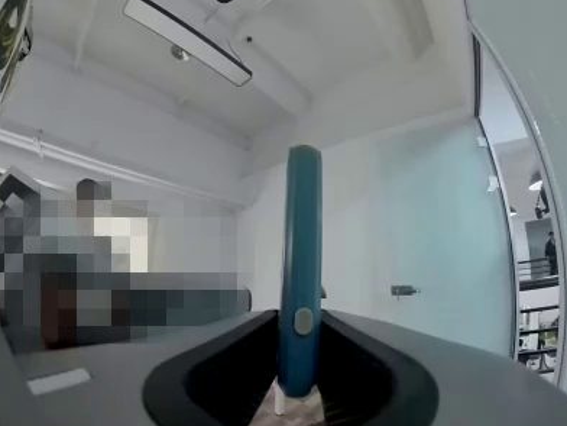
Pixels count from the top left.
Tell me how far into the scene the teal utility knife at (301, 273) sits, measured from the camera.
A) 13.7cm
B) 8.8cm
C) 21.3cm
B
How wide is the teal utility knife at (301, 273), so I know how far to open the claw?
1.6cm
